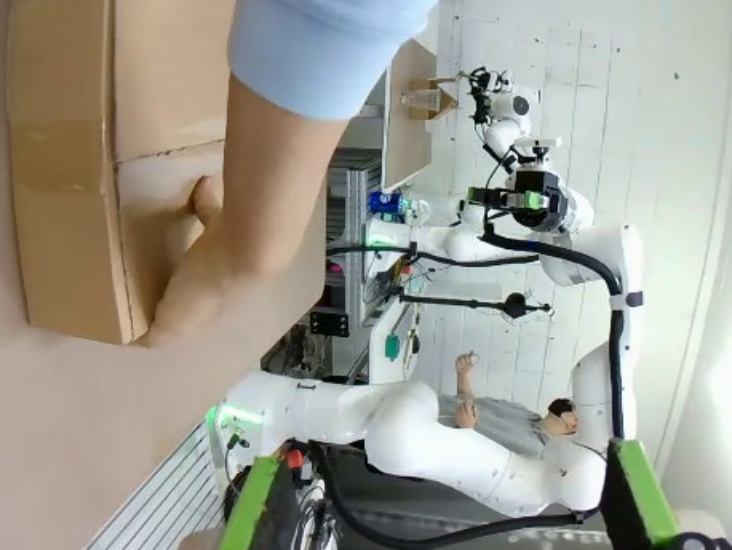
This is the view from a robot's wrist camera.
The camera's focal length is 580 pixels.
What is the Euclidean distance between the box at [103, 147] and point [680, 422]?
[A] 3.47 m [B] 1.97 m [C] 1.12 m
[A] 3.47 m
Can you tell how far the box at [103, 147] is from the camera?
[A] 0.19 m [B] 0.56 m [C] 0.11 m [D] 0.33 m
[D] 0.33 m
Tell me which of point [406, 338] and point [259, 211] sits nearer to the lens.
[A] point [406, 338] [B] point [259, 211]
[B] point [259, 211]
Can you estimate how far point [406, 338] is from point [240, 272]?
[A] 2.42 m [B] 4.61 m [C] 8.81 m
[A] 2.42 m
